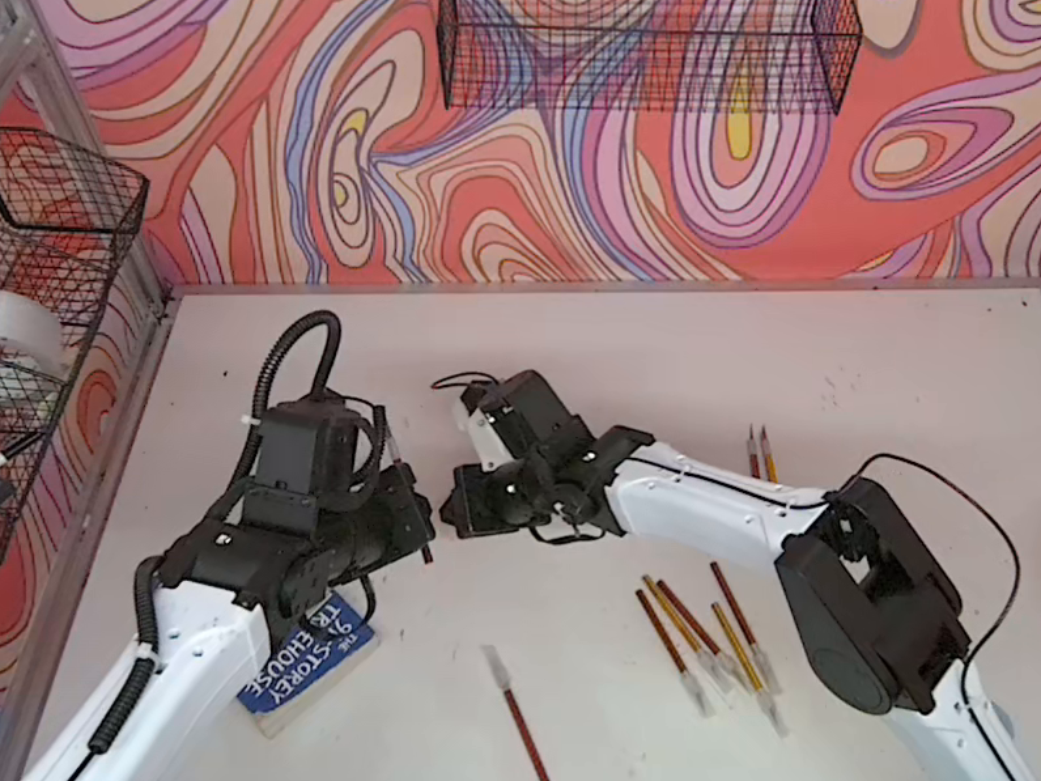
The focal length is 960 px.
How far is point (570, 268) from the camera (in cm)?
125.3
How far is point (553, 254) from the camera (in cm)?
123.1
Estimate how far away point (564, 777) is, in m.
0.846
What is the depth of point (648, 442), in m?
0.755
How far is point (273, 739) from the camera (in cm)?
86.7
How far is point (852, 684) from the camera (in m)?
0.606
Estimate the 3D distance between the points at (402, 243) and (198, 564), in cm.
70.9
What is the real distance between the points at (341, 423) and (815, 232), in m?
0.773
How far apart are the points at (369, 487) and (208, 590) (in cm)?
20.4
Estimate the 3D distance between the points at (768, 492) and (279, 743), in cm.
51.9
